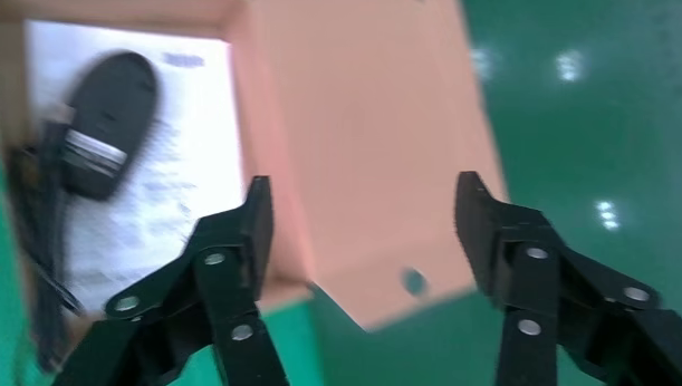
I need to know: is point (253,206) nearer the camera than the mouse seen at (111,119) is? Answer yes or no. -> yes
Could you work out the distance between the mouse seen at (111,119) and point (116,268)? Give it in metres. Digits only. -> 0.106
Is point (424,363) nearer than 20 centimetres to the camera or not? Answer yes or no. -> no
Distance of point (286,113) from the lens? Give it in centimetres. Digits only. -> 39.5
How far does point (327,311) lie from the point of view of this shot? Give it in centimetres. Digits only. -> 43.4
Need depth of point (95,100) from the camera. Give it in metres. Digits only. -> 0.341
